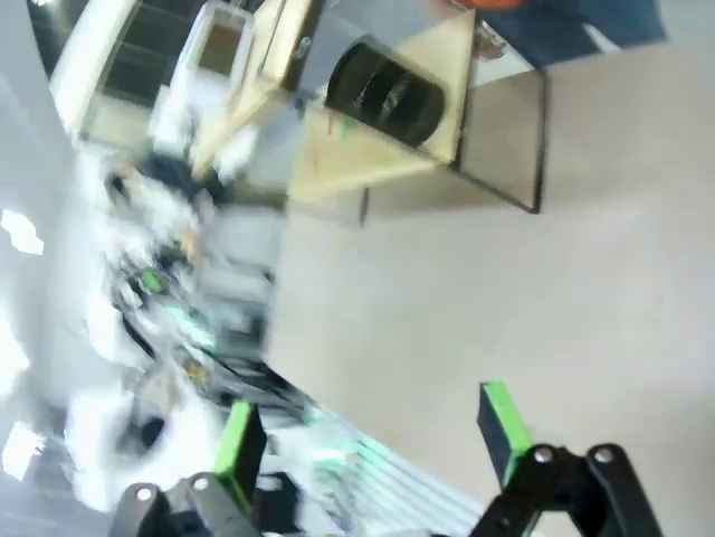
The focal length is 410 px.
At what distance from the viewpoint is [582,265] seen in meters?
0.42

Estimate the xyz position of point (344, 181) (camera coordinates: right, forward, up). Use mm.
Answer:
(-7, 581, 144)

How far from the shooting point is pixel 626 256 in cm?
36.7

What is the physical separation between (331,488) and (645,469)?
770 millimetres

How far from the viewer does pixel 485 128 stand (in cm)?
60.4

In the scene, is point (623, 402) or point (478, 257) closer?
point (623, 402)

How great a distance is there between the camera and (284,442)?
0.89m

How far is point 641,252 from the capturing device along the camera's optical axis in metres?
0.35

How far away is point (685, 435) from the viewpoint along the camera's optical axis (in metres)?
0.27

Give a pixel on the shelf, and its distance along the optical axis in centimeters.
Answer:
(448,66), 40.5 centimeters

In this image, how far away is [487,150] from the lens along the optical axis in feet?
1.95

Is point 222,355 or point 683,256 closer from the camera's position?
point 683,256

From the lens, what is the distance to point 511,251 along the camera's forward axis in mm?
531

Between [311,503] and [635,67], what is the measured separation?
1.21 m

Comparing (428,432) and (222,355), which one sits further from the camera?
(222,355)

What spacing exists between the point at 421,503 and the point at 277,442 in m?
0.37

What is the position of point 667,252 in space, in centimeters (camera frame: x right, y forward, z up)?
(32.0, 32.1, 2.9)

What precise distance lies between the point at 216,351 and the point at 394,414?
1873mm
